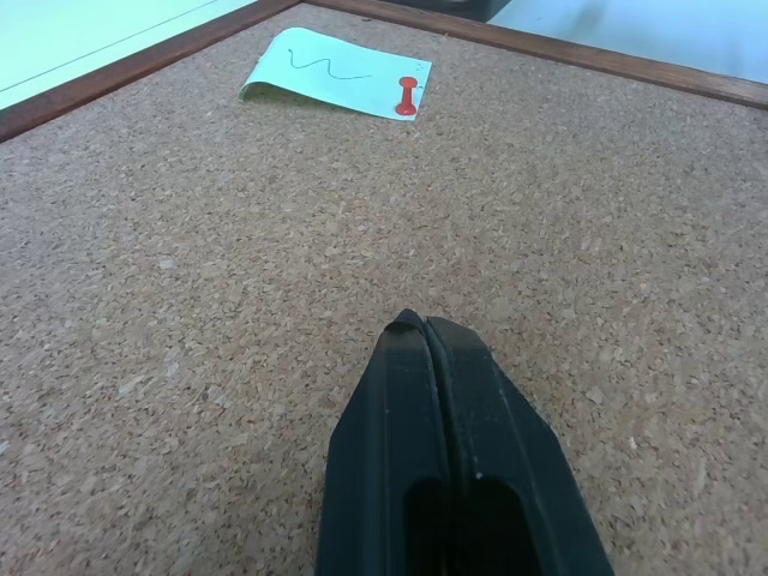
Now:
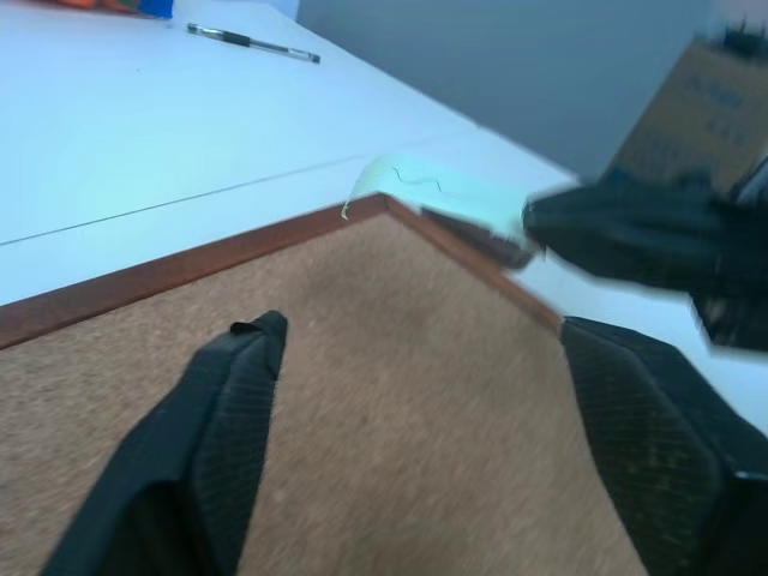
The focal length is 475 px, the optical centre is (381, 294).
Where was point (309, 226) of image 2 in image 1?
[204, 33]
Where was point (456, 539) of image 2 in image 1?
[394, 257]
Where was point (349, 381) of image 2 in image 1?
[255, 149]
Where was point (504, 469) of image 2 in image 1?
[458, 184]
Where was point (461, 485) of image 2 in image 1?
[400, 208]
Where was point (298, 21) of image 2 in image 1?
out of view
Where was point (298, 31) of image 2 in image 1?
out of view
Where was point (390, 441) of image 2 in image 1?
[307, 189]
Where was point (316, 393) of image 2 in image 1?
[214, 168]
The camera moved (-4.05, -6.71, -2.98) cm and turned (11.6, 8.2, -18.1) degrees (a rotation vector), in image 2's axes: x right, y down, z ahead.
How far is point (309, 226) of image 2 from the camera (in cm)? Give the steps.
Same point in image 1: (204, 33)
Lens distortion: small
Without the rotation = (204, 33) rotated by (-11.6, -8.2, 18.1) degrees = (218, 88)
Disparity in y = 88 - 226 = -138 px
Pixels from centre = 88 - 294 = -206 px
Depth = (focal length × move down - pixels from centre × move ahead) / disparity = (475 × (-6.71) - (-206) × (-2.98)) / (-138) = (-3187.25 - 613.88) / (-138) = -3801.13 / (-138) = 27.5 cm
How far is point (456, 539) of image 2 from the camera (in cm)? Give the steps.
Same point in image 1: (394, 257)
Lens distortion: small
Without the rotation = (394, 257) rotated by (-11.6, -8.2, 18.1) degrees = (322, 347)
Disparity in y = 347 - 539 = -192 px
Pixels from centre = 347 - 294 = 53 px
Depth = (focal length × move down - pixels from centre × move ahead) / disparity = (475 × (-6.71) - 53 × (-2.98)) / (-192) = (-3187.25 - (-157.94)) / (-192) = -3029.31 / (-192) = 15.8 cm
